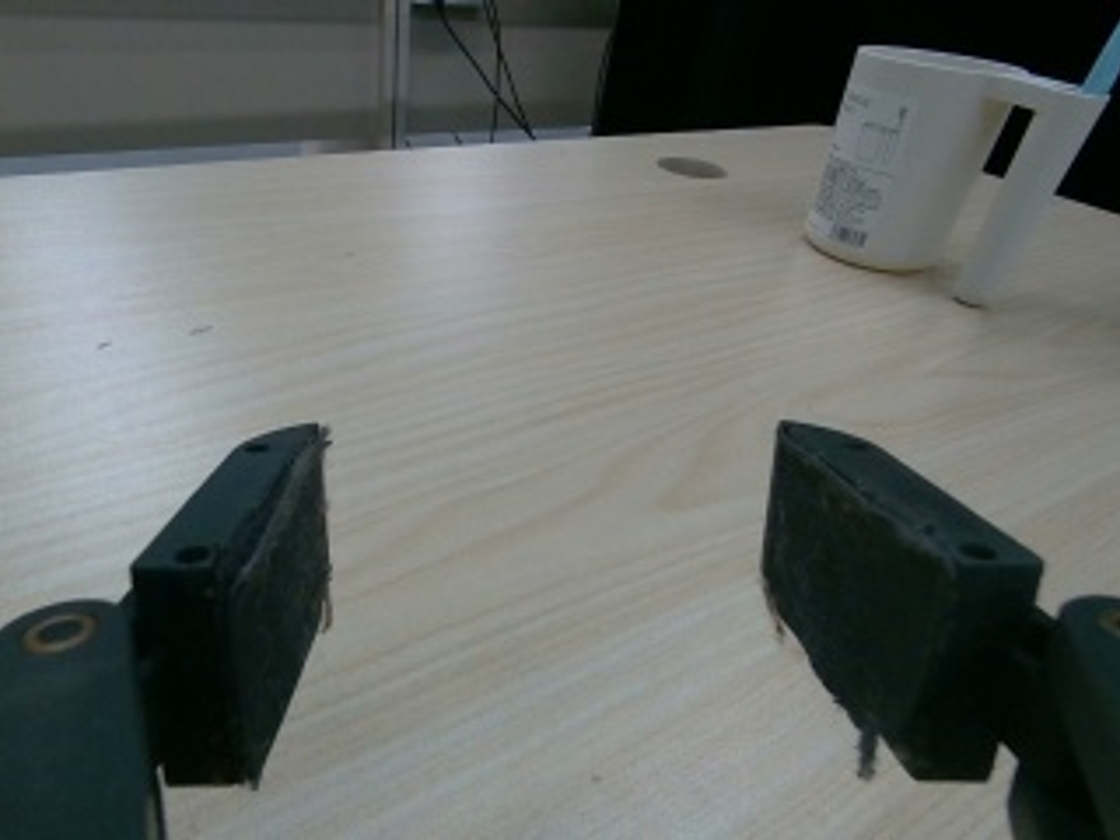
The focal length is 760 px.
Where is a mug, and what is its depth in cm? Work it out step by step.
Location: (904, 159)
Opposite edges: (834, 131), (1047, 202)
Size in the image = √((1047 - 834)² + (202 - 131)²) = 225 px
Actual size ≈ 9.8 cm
Depth = focal length × actual size / size in the image = 760 × 9.8 / 225 = 33.1 cm
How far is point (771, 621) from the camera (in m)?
0.190
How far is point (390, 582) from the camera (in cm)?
18.9
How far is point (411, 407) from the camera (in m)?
0.252
